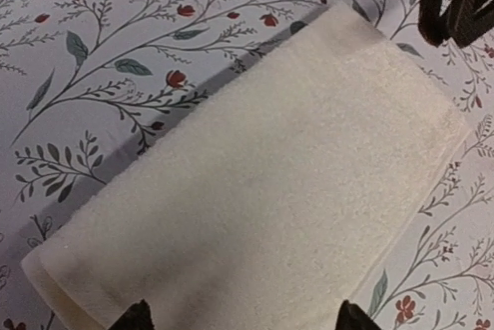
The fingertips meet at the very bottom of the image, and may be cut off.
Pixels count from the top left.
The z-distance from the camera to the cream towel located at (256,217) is 15.6 centimeters.
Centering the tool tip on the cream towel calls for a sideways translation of 0.6 centimeters right.
